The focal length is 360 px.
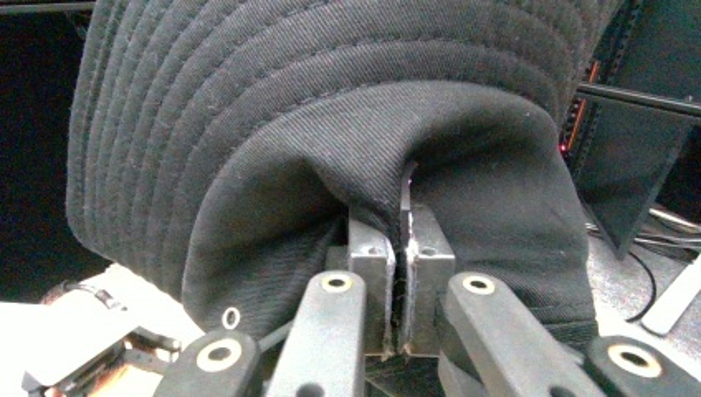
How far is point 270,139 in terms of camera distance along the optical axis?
0.09 m

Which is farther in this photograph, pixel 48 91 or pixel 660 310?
pixel 660 310

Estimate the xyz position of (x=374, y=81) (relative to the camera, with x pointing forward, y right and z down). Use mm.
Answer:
(87, 6, -28)

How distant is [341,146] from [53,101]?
1.15 meters

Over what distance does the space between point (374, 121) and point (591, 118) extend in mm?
1907

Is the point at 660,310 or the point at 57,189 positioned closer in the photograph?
the point at 57,189

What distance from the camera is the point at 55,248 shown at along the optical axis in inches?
40.92

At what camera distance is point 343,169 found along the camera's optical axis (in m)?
0.09

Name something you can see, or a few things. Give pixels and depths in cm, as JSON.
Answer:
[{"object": "hat", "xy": [331, 149], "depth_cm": 8.5}]

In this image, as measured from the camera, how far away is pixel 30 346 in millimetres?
244

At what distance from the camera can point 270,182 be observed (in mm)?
89

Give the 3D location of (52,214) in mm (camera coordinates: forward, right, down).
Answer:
(1000, -835, 45)

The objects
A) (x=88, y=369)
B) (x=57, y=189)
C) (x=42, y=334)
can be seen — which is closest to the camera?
(x=42, y=334)

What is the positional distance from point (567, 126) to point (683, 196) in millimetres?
758

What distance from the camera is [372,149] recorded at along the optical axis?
0.09m

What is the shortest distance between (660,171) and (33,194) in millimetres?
1869

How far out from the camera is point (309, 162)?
86mm

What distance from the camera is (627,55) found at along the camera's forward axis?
4.767 ft
